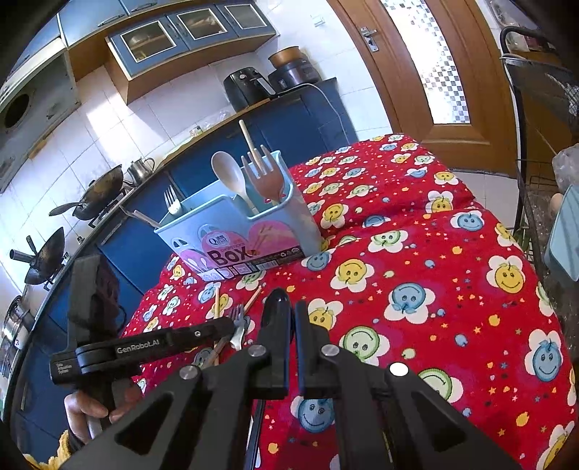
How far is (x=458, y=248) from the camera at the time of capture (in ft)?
0.49

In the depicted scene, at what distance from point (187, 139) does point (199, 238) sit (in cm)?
114.3

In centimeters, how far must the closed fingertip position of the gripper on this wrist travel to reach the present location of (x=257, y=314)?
9.7

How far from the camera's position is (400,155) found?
0.32 m

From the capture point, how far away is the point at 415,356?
11.4 cm

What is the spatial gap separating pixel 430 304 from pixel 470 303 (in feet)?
0.10

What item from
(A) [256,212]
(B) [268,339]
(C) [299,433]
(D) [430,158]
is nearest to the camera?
(B) [268,339]

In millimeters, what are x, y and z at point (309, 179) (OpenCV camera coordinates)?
(37, -136, 405)

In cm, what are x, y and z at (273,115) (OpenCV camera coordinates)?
(-8.5, -67.0, 94.8)

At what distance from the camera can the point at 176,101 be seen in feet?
3.35

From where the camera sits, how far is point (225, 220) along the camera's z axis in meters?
0.22

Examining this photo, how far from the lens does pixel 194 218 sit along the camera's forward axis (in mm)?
224

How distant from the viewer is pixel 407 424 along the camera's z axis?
1.60 inches

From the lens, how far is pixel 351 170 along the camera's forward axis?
355 mm

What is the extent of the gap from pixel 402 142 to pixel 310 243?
0.31m

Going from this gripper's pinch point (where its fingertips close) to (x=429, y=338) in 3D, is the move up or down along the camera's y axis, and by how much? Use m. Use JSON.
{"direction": "down", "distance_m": 0.021}

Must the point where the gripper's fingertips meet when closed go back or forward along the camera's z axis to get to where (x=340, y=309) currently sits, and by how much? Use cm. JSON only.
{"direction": "forward", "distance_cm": 4.3}

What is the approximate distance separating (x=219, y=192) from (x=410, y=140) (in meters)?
0.37

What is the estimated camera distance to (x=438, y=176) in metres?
0.23

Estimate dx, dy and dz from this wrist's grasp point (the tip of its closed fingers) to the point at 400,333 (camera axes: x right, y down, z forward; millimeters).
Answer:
(74, 20, 2)

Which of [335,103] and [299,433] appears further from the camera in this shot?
[335,103]

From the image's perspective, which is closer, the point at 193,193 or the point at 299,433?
the point at 299,433

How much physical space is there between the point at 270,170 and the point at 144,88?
1.35 meters

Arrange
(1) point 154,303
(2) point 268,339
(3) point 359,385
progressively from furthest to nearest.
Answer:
(1) point 154,303 → (2) point 268,339 → (3) point 359,385

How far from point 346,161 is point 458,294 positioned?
0.34 m

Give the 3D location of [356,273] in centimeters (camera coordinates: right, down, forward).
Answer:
(6.0, 2.0, 19.3)
